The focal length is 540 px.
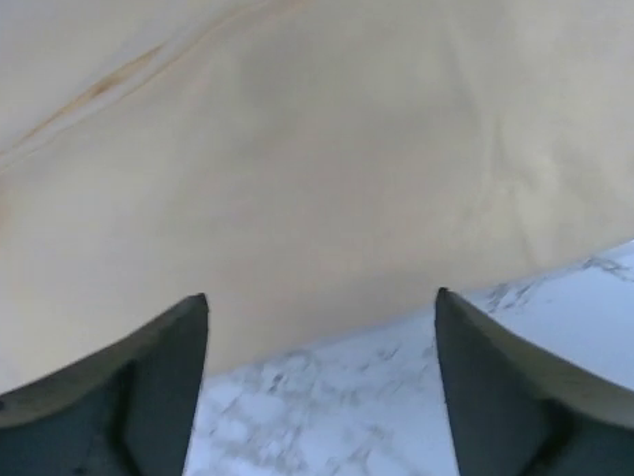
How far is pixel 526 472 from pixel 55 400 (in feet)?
0.235

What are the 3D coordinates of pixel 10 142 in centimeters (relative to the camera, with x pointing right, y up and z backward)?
(-16.3, 5.0, -28.5)

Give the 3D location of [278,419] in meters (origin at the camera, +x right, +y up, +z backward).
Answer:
(-0.020, -0.093, -0.275)

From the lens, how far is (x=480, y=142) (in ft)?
0.675

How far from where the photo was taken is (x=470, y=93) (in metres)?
0.203

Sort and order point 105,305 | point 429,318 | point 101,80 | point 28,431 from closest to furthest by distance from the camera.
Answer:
point 28,431 → point 429,318 → point 101,80 → point 105,305

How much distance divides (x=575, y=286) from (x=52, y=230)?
262mm

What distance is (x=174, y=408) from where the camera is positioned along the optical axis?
0.115m

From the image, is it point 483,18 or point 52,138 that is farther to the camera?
point 52,138

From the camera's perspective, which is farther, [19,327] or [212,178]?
[19,327]

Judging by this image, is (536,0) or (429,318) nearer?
(536,0)

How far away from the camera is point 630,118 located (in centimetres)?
18.8

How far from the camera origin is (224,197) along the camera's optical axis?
9.89 inches

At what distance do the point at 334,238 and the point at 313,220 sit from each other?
1.2cm

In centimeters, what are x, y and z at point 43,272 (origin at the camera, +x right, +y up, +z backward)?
(-15.7, -2.0, -30.8)

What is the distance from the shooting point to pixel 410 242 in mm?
225

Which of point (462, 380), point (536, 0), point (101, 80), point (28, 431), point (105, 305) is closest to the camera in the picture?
point (28, 431)

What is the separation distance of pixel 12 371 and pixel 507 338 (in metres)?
0.333

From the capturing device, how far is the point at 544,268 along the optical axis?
211 mm

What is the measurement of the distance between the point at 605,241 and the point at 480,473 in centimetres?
13.2

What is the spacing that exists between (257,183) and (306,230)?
0.101 feet

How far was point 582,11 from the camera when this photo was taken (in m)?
0.185

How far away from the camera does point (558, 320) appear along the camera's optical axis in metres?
0.216
